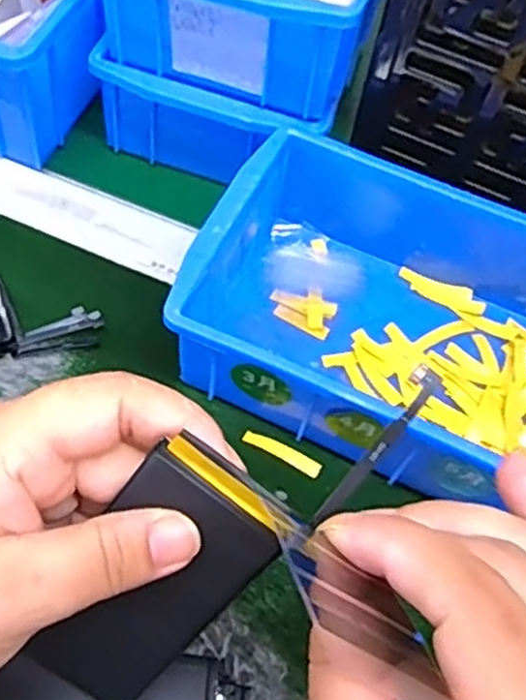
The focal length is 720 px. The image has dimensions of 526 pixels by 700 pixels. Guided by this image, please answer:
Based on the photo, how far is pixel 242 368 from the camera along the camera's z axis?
321 millimetres

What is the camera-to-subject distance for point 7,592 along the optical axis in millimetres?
160

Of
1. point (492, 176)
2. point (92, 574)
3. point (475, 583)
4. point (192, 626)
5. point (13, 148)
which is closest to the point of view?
point (475, 583)

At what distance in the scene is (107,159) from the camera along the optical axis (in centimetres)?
45.5

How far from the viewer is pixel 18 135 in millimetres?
404

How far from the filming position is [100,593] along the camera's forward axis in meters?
0.175

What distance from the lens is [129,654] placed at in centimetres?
20.6

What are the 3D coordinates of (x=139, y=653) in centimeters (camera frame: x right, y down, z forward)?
(-3.7, 9.1, 20.6)

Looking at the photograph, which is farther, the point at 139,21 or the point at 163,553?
the point at 139,21

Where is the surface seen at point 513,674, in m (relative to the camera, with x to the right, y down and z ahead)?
(0.048, 0.063, 0.140)

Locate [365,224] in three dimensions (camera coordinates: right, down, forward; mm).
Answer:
(53, -66, 397)

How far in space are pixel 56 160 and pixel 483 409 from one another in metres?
0.289

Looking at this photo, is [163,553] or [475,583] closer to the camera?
[475,583]

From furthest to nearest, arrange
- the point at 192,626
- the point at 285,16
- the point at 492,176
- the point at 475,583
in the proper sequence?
1. the point at 492,176
2. the point at 285,16
3. the point at 192,626
4. the point at 475,583

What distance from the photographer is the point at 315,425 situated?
13.11 inches

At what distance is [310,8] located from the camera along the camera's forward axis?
1.077ft

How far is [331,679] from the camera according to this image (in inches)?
6.44

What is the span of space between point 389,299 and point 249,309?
0.074m

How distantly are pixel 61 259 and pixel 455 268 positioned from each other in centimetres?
20.9

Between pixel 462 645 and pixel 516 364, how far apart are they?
0.814 ft

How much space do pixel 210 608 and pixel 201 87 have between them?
0.916 ft

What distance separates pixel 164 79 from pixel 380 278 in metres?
0.154

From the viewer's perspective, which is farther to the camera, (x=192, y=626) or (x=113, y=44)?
(x=113, y=44)
